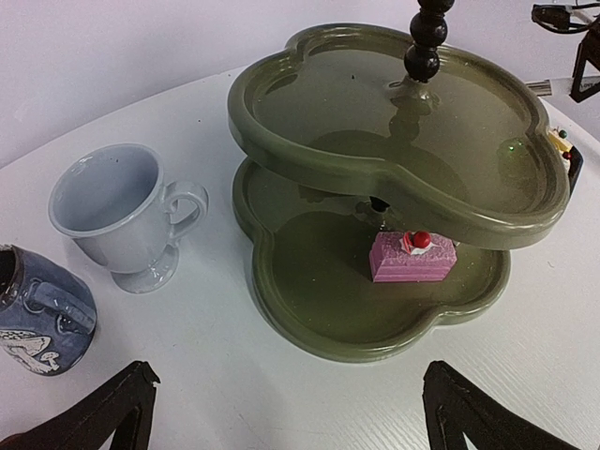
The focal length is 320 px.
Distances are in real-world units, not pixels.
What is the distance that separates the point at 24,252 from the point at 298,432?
22.4 centimetres

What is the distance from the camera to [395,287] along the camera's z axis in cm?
24.9

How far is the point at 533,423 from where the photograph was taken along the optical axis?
0.17 meters

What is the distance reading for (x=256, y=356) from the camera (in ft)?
0.70

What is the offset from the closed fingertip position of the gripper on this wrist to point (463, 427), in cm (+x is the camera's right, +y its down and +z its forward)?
(4.8, 0.4, -2.7)

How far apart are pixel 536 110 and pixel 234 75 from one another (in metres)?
0.44

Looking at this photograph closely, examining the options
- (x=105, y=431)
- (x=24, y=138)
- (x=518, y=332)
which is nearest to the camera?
(x=105, y=431)

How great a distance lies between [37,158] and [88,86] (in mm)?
129

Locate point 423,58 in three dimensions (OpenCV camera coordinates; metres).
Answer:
(0.086, -0.105, 0.178)

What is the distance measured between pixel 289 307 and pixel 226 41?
0.46 metres

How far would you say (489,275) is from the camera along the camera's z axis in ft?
0.82

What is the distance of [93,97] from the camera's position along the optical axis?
39.6 cm

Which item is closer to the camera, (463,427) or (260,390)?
(463,427)

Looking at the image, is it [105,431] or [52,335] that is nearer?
[105,431]

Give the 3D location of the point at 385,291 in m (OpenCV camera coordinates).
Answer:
(0.077, 0.058, 0.246)

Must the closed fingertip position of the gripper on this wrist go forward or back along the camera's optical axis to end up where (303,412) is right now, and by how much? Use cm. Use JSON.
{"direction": "forward", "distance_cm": 9.7}

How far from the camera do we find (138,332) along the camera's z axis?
0.22 metres

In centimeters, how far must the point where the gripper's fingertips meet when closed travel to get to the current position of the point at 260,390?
12.6

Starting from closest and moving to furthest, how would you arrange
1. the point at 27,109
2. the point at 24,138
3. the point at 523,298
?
the point at 523,298 → the point at 27,109 → the point at 24,138

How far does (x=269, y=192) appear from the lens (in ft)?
1.01

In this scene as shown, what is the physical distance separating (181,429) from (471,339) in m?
0.23

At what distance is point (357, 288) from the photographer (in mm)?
247

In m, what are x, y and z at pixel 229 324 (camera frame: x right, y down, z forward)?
(-0.047, 0.079, 0.229)

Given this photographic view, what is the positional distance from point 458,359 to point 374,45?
27.4 centimetres

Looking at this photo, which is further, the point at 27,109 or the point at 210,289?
the point at 27,109

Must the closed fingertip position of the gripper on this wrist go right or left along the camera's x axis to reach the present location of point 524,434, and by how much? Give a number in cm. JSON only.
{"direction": "right", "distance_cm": 5.3}

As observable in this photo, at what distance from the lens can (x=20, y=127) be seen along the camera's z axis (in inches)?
13.29
